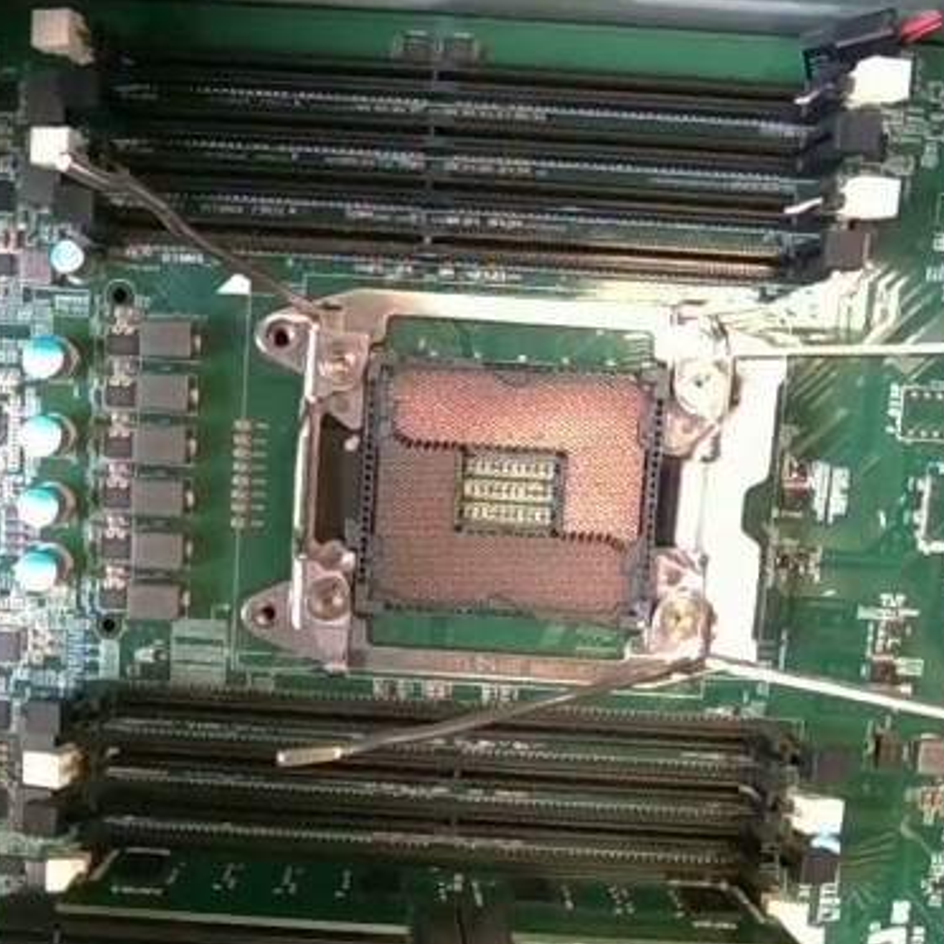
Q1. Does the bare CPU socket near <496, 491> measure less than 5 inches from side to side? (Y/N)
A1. Y

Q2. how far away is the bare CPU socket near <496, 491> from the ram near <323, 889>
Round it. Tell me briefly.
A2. Somewhere around 3 inches.

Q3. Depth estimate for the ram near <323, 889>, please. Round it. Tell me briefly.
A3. Roughly 8 inches from the viewpoint.

